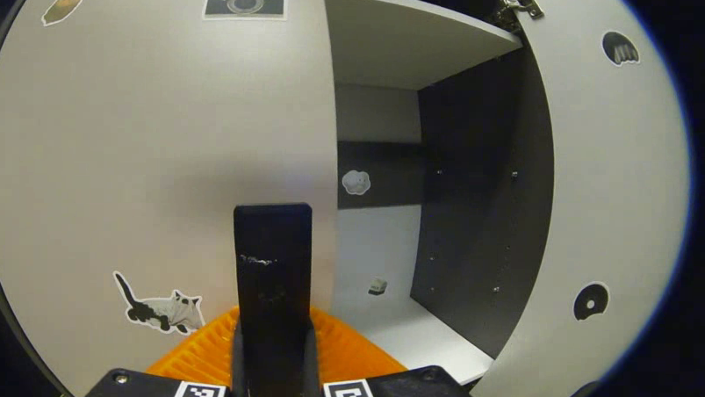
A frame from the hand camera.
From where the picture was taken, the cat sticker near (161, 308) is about 11.9 centimetres away.
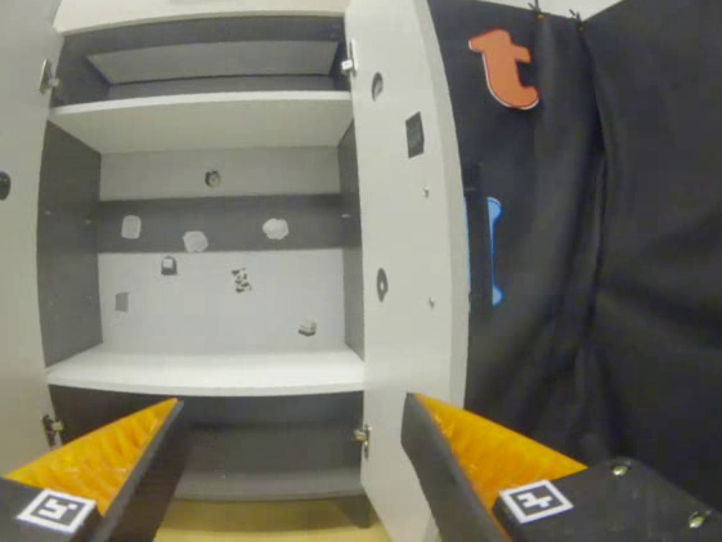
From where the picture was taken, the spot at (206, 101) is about 50.9 centimetres away.
